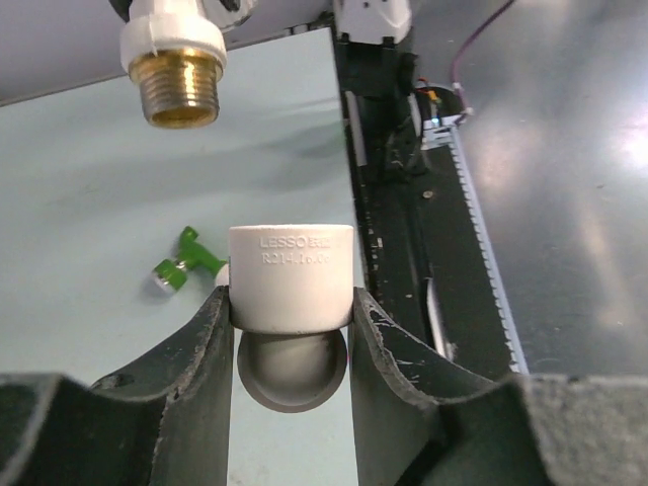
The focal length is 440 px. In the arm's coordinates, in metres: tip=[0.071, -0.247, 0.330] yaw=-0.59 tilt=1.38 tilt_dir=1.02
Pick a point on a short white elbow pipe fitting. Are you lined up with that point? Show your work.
Short white elbow pipe fitting: pixel (291, 258)
Spot straight below the gripper: (297, 295)
Offset right in the image: about 0.007 m
Offset up in the image: about -0.005 m (measured in the arm's xy plane; from this camera angle, the point appears above the landing spot)
Image right, in the arm's axes = (cos(yaw), sin(yaw)) = (cos(-0.59), sin(-0.59)) = (0.831, -0.556)
Image up, in the arm's axes = (-sin(yaw), cos(yaw)) = (0.556, 0.831)
Move = offset right * image right + offset up * image up = 0.007 * (0.831, -0.556) + (-0.005) * (0.556, 0.831) = (0.003, -0.008) m
New position = tip + move = (0.071, -0.247) + (0.003, -0.008) = (0.074, -0.255) m
Distance to move = sqrt(0.003^2 + (-0.008)^2) = 0.009 m
Lined up (within 0.02 m)? 0.009 < 0.02, so yes
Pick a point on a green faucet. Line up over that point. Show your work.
Green faucet: pixel (195, 257)
Spot straight below the gripper: (297, 295)
Offset right in the image: about -0.201 m
Offset up in the image: about 0.184 m
Image right, in the arm's axes = (cos(yaw), sin(yaw)) = (cos(-0.59), sin(-0.59)) = (0.831, -0.556)
Image up, in the arm's axes = (-sin(yaw), cos(yaw)) = (0.556, 0.831)
Move = offset right * image right + offset up * image up = -0.201 * (0.831, -0.556) + 0.184 * (0.556, 0.831) = (-0.065, 0.265) m
New position = tip + move = (0.071, -0.247) + (-0.065, 0.265) = (0.006, 0.018) m
Distance to move = sqrt((-0.065)^2 + 0.265^2) = 0.273 m
Lined up already (within 0.02 m)? 0.273 >= 0.02, so no
